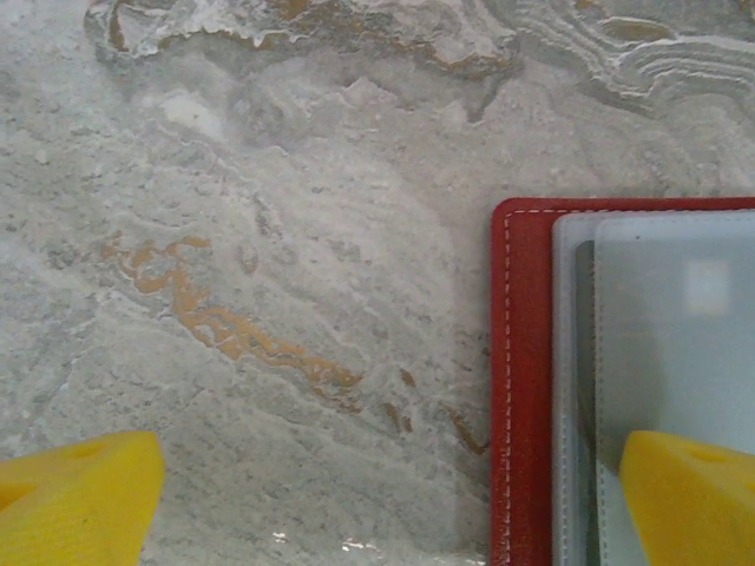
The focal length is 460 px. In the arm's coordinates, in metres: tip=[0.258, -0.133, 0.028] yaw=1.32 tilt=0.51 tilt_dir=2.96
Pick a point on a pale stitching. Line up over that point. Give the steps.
Pale stitching: pixel (673, 221)
Where the gripper would land: (392, 437)
Gap right in the picture ≈ 0.064 m
Gap up in the picture ≈ 0.049 m
Picture right, in the arm's axes = (cos(yaw), sin(yaw)) = (cos(1.32), sin(1.32)) = (0.248, 0.969)
Picture up, in the arm's axes = (-sin(yaw), cos(yaw)) = (-0.969, 0.248)
Move = gap right · picture right + gap up · picture up = 0.064 · (0.248, 0.969) + 0.049 · (-0.969, 0.248) = (-0.032, 0.074) m
Goal = tip + move = (0.258, -0.133) + (-0.032, 0.074) = (0.226, -0.059) m
Length of the move = √((-0.032)² + 0.074²) = 0.081 m
Lined up before the move (within 0.02 m)? 0.081 ≥ 0.02, so no
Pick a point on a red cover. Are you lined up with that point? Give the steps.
Red cover: pixel (523, 221)
Where the gripper would land: (392, 437)
Gap right in the picture ≈ 0.031 m
Gap up in the picture ≈ 0.049 m
Picture right, in the arm's axes = (cos(yaw), sin(yaw)) = (cos(1.32), sin(1.32)) = (0.248, 0.969)
Picture up, in the arm's axes = (-sin(yaw), cos(yaw)) = (-0.969, 0.248)
Move = gap right · picture right + gap up · picture up = 0.031 · (0.248, 0.969) + 0.049 · (-0.969, 0.248) = (-0.040, 0.042) m
Goal = tip + move = (0.258, -0.133) + (-0.040, 0.042) = (0.218, -0.091) m
Length of the move = √((-0.040)² + 0.042²) = 0.058 m
Lined up (within 0.02 m)? 0.058 ≥ 0.02, so no
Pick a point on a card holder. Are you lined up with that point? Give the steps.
Card holder: pixel (675, 274)
Where the gripper would land: (392, 437)
Gap right in the picture ≈ 0.064 m
Gap up in the picture ≈ 0.037 m
Picture right, in the arm's axes = (cos(yaw), sin(yaw)) = (cos(1.32), sin(1.32)) = (0.248, 0.969)
Picture up, in the arm's axes = (-sin(yaw), cos(yaw)) = (-0.969, 0.248)
Move = gap right · picture right + gap up · picture up = 0.064 · (0.248, 0.969) + 0.037 · (-0.969, 0.248) = (-0.020, 0.071) m
Goal = tip + move = (0.258, -0.133) + (-0.020, 0.071) = (0.238, -0.062) m
Length of the move = √((-0.020)² + 0.071²) = 0.074 m
Lined up (within 0.02 m)? 0.074 ≥ 0.02, so no
